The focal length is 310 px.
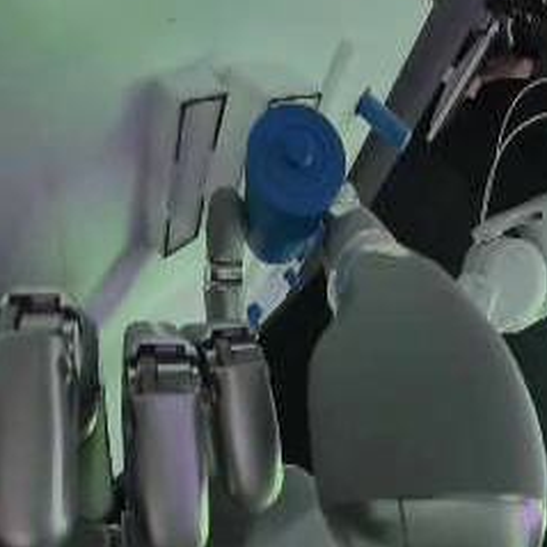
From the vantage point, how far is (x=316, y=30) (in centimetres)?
12.5

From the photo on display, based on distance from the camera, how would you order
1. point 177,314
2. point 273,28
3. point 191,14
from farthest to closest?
point 177,314, point 273,28, point 191,14

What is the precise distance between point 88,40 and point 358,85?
0.18 m

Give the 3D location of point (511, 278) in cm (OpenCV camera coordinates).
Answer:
(24.2, 0.1, 25.9)

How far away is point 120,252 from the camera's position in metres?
0.11

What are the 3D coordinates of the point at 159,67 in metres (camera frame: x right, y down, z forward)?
(-0.033, -0.048, 0.079)

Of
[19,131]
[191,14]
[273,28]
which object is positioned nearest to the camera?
[19,131]

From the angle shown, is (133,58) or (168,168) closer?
(133,58)

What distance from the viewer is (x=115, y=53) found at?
66 mm

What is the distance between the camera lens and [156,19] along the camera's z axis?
0.07 m

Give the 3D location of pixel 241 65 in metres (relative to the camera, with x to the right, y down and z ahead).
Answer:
(-0.012, -0.061, 0.104)

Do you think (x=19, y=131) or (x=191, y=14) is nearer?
(x=19, y=131)

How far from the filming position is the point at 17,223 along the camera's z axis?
0.07m

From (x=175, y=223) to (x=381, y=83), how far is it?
20.3 cm

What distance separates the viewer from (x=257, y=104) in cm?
10.2

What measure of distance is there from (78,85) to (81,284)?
60 mm

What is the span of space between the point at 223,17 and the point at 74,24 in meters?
0.05

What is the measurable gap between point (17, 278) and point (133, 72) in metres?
0.06

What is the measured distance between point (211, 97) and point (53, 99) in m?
0.04

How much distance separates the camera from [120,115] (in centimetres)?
7.8

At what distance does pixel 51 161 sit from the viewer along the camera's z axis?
0.07 m

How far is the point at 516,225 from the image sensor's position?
11.49 inches
